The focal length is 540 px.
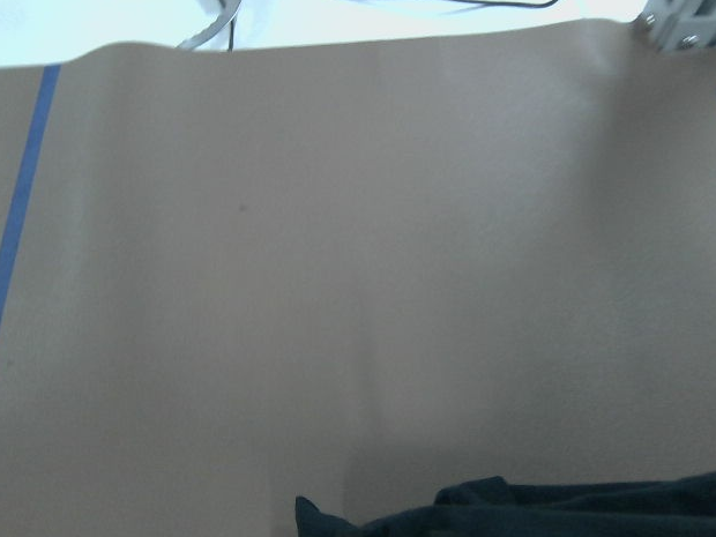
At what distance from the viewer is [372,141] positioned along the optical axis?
30.5 cm

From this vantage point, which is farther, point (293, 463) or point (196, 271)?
point (196, 271)

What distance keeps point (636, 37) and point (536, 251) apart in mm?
169

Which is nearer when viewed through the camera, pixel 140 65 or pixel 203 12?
pixel 140 65

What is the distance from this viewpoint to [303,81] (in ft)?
1.068

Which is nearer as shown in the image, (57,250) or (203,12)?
(57,250)

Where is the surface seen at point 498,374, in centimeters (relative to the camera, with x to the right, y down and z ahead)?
(6.4, 4.8, 24.3)

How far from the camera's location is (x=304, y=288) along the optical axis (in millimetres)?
265

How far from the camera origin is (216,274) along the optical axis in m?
0.269

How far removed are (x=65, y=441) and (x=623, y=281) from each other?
0.880ft

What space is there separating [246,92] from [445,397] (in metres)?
0.211

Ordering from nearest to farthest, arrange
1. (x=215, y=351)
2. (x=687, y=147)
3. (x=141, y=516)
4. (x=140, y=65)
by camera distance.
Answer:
(x=141, y=516)
(x=215, y=351)
(x=687, y=147)
(x=140, y=65)

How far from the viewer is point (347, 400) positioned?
0.240 meters

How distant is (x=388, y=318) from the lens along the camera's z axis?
0.843 ft

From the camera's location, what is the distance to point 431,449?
0.229 meters

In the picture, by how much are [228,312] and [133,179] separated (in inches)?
3.89

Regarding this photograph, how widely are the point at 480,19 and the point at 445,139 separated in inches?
10.40

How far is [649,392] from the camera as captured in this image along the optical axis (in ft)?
0.781

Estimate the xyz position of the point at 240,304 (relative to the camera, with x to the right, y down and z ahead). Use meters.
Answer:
(-0.057, 0.017, 0.262)

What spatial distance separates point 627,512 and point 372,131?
22.3cm

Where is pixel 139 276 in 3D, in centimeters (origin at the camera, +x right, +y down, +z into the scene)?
(-10.9, 0.4, 26.9)

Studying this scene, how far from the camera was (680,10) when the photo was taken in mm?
302

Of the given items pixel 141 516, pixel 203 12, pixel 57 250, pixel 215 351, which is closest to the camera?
pixel 141 516
